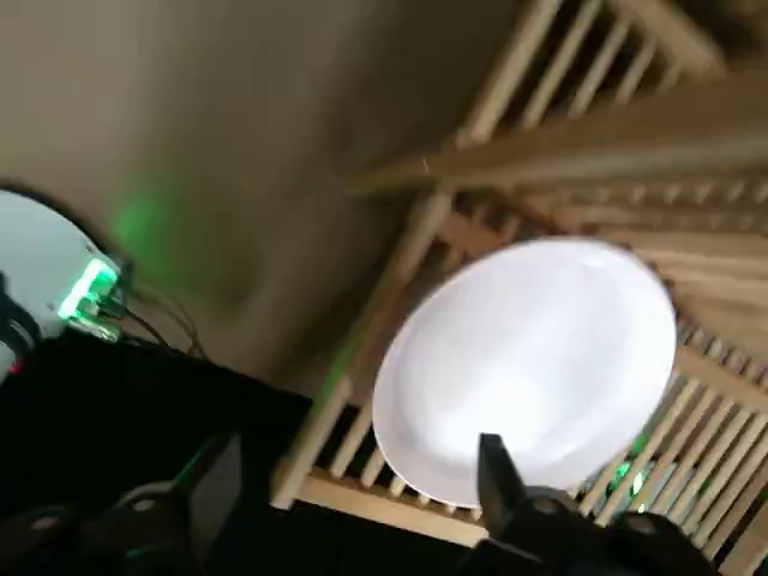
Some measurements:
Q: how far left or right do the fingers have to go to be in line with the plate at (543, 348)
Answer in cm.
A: right 10.6 centimeters
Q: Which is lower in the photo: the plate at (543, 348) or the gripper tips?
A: the gripper tips
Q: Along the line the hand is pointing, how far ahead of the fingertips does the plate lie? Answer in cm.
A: 14.3 centimeters
